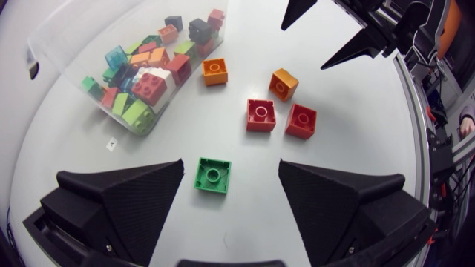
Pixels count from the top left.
Should I tell a person facing the camera to turn to their left from the orange brick near (x=215, y=71) to find the green brick near (x=139, y=116)? no
If this image were shown on a transparent display and viewed from its back, is the green brick near (x=139, y=116) to the right or left of the orange brick near (x=215, y=71)? right
From which side should air be blown at the container near (x=128, y=47) to move it away from the photo's middle, right or left? right
